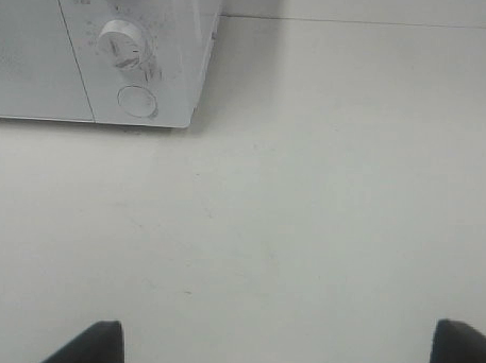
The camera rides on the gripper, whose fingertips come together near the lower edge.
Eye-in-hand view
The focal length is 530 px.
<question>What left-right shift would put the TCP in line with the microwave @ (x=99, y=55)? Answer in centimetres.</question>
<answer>left by 14.6 centimetres</answer>
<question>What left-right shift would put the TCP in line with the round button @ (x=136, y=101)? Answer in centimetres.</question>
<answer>left by 12.3 centimetres</answer>
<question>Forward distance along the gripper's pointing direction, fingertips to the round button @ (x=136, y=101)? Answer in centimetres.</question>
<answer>approximately 40.6 centimetres</answer>
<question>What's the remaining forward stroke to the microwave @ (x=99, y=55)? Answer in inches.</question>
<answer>approximately 15.2 inches</answer>
